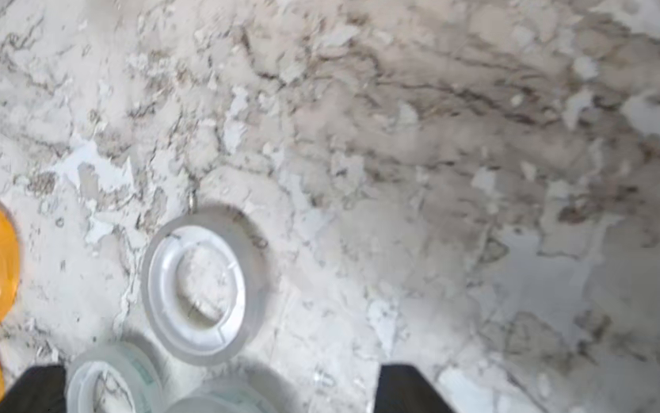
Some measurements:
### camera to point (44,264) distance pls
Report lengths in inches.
8.6

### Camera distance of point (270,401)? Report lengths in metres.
0.187

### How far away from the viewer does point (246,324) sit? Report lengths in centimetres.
18.0

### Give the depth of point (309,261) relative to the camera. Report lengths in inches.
7.1

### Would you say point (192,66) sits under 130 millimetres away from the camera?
no

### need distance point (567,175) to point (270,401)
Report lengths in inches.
4.3

